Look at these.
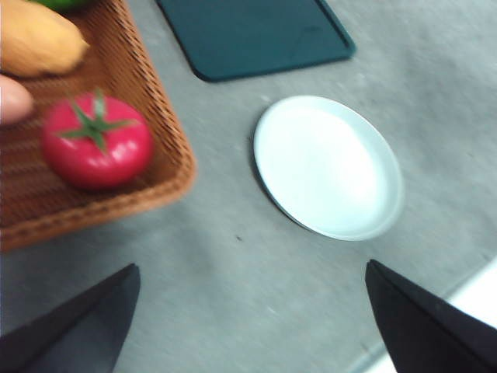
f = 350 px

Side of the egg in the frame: left.
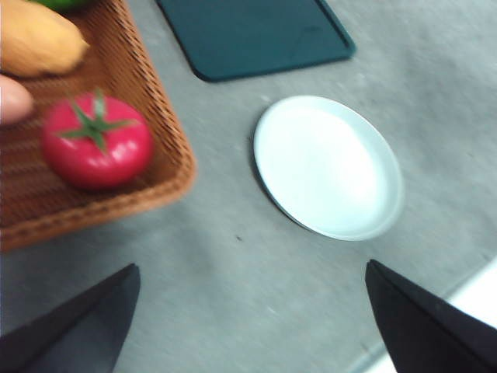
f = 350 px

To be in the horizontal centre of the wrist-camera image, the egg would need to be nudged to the right.
